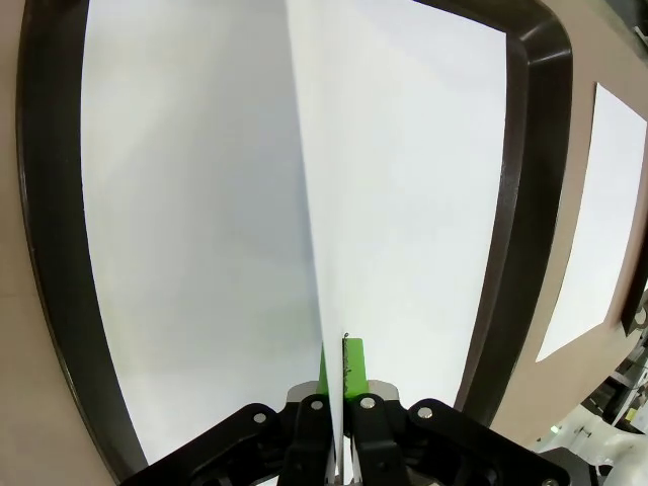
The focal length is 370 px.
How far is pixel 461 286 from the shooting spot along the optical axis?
0.222 m

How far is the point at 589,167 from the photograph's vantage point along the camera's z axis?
277 millimetres

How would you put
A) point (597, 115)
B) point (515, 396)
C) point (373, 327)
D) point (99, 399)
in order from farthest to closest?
point (515, 396), point (597, 115), point (373, 327), point (99, 399)

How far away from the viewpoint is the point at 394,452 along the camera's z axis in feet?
0.260

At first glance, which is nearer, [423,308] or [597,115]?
[423,308]

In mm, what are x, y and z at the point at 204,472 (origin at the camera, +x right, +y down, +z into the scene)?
(-29, 55, 74)

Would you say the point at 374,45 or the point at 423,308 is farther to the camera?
the point at 423,308

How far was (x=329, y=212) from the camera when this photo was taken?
163mm

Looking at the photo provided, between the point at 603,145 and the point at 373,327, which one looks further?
the point at 603,145

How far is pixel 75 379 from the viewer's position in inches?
4.78

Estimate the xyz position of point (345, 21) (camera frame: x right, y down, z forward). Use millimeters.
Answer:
(10, -95, 135)

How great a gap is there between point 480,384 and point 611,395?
8.892ft

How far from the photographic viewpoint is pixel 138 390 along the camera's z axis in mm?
155

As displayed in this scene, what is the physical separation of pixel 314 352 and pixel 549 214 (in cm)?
18.1

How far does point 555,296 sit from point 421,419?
30.3 centimetres

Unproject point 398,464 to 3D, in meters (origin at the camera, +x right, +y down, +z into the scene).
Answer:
(0.018, 0.052, 0.075)

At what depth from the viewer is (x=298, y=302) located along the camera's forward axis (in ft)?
0.583

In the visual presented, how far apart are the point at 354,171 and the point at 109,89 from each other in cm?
10.8

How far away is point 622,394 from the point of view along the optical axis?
1722mm

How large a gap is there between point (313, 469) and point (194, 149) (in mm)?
119

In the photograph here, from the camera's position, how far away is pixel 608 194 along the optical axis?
0.314 m

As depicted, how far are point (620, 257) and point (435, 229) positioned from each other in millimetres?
410

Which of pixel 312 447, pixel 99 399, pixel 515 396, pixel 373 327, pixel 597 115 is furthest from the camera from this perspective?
pixel 515 396
